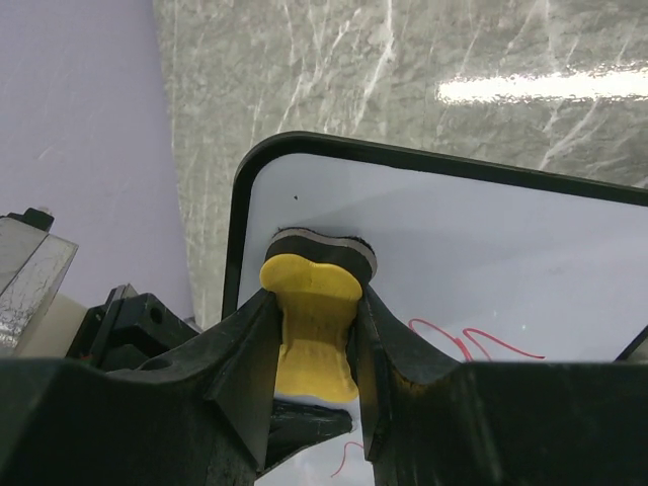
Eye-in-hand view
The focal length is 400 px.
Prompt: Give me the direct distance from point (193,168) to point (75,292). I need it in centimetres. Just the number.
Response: 29.1

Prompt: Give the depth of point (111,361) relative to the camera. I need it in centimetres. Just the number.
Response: 14.8

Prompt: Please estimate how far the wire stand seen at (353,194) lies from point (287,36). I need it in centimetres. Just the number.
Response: Not in view.

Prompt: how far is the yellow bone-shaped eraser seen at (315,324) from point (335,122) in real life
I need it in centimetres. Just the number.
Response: 26.8

